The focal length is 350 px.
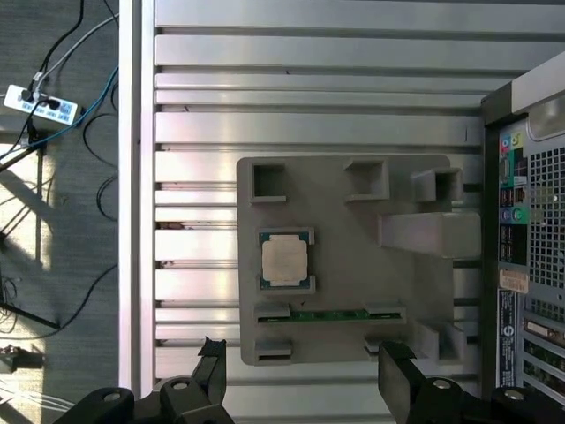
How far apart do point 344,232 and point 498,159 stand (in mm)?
168

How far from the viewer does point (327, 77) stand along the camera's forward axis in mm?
358

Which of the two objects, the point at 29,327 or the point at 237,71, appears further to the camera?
the point at 29,327

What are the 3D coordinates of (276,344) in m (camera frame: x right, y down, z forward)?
(-0.004, 0.124, 0.339)

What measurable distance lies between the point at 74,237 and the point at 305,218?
3.543ft

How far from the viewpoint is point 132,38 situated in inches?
13.79

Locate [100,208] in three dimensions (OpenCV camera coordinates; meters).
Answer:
(-0.603, -0.031, 1.160)

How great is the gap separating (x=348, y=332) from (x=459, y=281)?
0.420ft

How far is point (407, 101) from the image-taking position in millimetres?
360

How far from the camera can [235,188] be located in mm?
354

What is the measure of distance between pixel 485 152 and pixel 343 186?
14.5cm

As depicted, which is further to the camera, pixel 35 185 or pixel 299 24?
pixel 35 185

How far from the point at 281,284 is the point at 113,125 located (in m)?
1.064

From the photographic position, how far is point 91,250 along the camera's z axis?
1.159 meters

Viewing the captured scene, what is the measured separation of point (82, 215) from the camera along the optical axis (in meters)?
1.158

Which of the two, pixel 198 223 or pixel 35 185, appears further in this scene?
pixel 35 185

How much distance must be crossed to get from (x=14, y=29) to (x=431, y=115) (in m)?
1.423

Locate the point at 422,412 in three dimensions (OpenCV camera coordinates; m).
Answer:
(0.038, 0.053, 0.094)

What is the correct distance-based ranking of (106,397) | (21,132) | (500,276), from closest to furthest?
1. (106,397)
2. (500,276)
3. (21,132)

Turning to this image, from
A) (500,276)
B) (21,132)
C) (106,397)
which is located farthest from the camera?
(21,132)

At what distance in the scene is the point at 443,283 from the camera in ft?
1.164

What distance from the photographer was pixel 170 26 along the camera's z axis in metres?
0.355

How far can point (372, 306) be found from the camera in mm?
337
